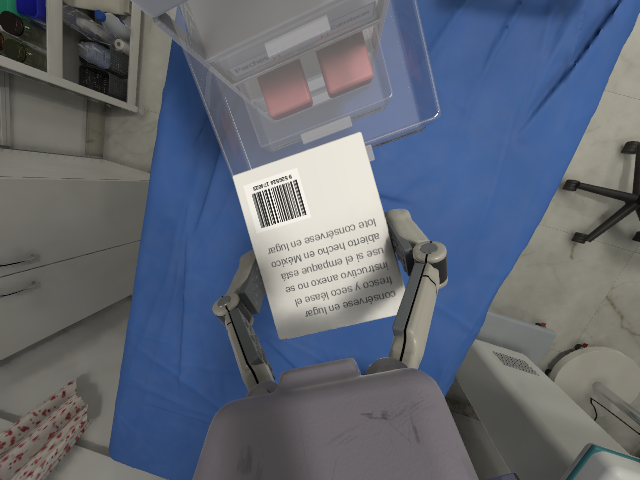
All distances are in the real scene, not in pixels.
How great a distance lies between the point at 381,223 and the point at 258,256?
0.211 ft

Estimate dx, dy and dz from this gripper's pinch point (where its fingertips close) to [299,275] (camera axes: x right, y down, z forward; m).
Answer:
(-0.012, 0.012, -0.007)

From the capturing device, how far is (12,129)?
97.0 cm

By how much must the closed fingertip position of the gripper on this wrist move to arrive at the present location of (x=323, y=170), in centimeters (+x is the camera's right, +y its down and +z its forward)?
(0.0, -4.0, -1.2)

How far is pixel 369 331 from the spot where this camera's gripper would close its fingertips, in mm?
424

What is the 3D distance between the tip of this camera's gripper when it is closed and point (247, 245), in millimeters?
382

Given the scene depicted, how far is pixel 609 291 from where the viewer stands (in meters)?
1.207

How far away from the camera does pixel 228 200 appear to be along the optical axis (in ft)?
1.522

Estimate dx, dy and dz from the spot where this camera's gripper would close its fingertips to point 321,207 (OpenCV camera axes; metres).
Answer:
(-0.001, -0.022, -0.010)

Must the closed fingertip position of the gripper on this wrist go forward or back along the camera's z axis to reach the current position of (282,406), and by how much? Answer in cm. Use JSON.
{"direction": "back", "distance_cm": 7.6}

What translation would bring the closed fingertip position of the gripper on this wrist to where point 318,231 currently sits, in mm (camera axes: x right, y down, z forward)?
(-3, -10, -9)

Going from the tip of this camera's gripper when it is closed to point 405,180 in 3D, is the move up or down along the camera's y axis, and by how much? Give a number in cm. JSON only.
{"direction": "up", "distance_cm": 11.1}

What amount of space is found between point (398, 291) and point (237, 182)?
98 mm

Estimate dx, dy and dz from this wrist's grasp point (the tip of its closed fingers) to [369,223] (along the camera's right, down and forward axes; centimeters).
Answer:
(2.2, -1.4, -1.3)

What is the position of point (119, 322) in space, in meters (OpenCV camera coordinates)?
(-1.077, 0.443, 1.295)

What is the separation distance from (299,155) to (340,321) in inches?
3.35

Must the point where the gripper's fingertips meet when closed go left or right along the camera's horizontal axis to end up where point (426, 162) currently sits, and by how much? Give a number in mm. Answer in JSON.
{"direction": "right", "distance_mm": 181}

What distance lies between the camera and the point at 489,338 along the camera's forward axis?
1.224 metres

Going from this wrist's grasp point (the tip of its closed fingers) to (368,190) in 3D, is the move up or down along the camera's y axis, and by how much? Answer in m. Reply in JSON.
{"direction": "up", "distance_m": 0.030}

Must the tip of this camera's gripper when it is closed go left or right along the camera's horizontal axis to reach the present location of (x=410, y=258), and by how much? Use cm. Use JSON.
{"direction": "right", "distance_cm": 3.5}
